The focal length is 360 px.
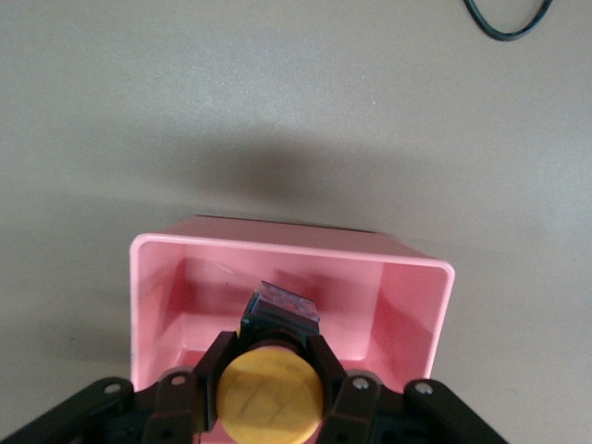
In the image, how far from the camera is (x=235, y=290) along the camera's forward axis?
0.763ft

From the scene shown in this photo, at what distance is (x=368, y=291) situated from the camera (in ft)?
0.79

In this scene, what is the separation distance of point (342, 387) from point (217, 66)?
0.18 meters

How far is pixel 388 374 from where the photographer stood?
0.22 meters

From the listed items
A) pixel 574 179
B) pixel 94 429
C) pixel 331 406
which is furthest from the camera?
pixel 574 179

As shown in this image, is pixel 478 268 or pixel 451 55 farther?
pixel 478 268

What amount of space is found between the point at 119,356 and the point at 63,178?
0.12 metres

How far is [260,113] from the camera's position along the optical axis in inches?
8.38

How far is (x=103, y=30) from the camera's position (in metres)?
0.20

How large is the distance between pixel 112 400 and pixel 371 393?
0.259ft

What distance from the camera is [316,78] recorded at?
21.1 cm

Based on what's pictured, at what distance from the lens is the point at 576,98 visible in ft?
0.75

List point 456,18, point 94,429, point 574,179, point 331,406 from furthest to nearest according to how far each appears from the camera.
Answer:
1. point 574,179
2. point 456,18
3. point 331,406
4. point 94,429

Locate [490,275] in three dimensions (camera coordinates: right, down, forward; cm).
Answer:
(13.6, 3.7, 25.2)

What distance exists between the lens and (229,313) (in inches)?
9.28

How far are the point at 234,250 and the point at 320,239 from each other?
0.205ft

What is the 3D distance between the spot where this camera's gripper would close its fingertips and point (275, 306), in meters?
0.02

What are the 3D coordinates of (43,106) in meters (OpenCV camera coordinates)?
(-0.145, -0.066, 0.201)

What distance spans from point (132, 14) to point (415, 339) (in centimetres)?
23.6

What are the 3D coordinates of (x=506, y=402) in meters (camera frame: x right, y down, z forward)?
(0.163, 0.141, 0.278)

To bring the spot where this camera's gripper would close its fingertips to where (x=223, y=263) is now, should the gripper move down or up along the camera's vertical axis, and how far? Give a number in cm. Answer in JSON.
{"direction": "up", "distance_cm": 3.5}

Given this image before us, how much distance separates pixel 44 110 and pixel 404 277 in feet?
0.75

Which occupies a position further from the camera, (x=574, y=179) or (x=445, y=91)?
(x=574, y=179)

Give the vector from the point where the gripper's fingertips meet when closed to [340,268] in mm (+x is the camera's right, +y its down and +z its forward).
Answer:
(39, -30, 71)

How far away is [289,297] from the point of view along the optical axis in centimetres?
19.6

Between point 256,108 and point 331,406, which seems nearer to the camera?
point 331,406

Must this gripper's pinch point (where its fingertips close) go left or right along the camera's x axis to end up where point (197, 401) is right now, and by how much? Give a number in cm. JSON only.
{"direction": "left", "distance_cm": 2.2}
